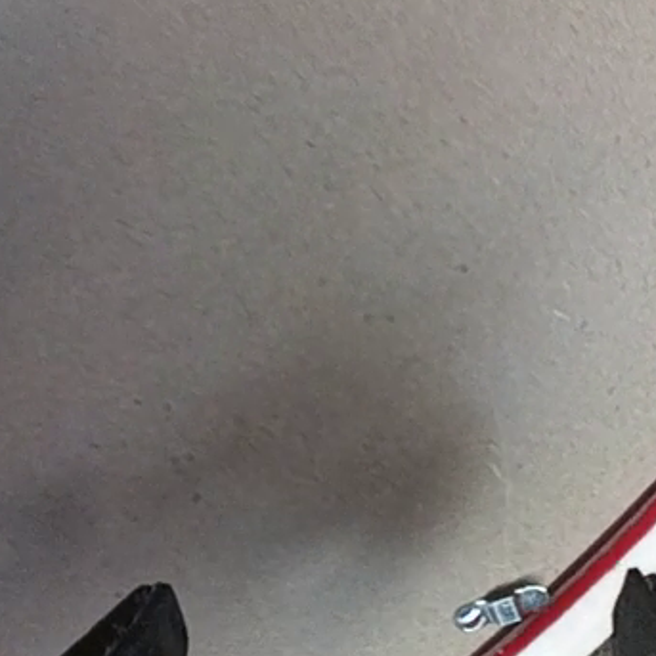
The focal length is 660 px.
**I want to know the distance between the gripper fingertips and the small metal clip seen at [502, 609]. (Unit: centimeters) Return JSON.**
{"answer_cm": 6.2}

